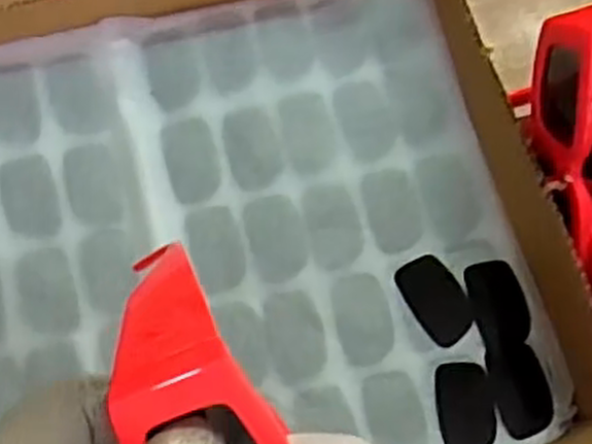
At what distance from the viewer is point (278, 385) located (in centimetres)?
43.6

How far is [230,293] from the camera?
443mm

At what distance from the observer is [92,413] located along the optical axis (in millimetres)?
207

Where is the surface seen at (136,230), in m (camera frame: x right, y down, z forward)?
(-0.091, 0.005, 0.443)

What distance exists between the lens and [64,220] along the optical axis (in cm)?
43.6

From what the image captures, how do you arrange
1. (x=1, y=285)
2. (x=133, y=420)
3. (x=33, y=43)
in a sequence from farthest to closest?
(x=33, y=43), (x=1, y=285), (x=133, y=420)

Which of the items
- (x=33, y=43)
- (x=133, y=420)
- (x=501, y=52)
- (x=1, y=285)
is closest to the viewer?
(x=133, y=420)

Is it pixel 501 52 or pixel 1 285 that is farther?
pixel 501 52

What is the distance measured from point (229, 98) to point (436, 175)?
0.13m

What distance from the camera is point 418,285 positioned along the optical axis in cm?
46.8

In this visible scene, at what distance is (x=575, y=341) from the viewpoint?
17.45 inches

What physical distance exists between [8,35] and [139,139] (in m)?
0.09

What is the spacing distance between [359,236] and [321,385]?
0.292 ft

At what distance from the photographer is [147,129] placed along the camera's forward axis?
457mm

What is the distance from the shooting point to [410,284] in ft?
1.53

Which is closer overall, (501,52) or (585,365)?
(585,365)

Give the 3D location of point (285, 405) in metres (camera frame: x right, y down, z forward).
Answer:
(-0.007, 0.100, 0.434)

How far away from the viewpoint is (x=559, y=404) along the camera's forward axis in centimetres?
45.7

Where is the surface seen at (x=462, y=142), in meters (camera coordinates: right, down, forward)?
(0.094, -0.045, 0.494)

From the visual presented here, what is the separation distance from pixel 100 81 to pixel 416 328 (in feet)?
0.75

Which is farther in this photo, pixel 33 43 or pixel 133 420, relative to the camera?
pixel 33 43

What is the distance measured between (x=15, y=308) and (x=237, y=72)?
0.19 meters

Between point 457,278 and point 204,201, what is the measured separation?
5.86 inches
